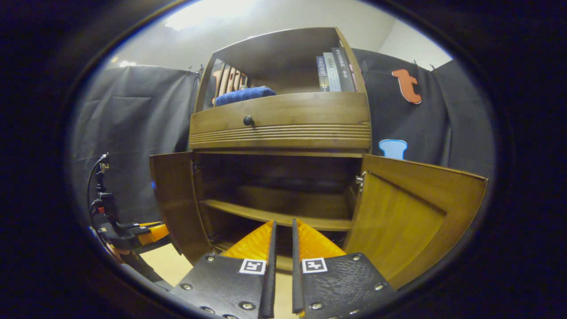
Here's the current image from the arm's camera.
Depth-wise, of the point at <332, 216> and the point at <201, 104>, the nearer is the point at <332, 216>.
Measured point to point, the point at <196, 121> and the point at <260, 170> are 0.44 m apart.
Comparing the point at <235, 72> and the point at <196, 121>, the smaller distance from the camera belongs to the point at <196, 121>.
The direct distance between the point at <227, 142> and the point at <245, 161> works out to 0.43 m.
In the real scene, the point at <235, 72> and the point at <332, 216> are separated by 0.89 m, point to point.
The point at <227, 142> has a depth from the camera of 0.35 m.
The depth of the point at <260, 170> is 0.75 m.
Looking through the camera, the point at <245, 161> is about 0.78 m away.
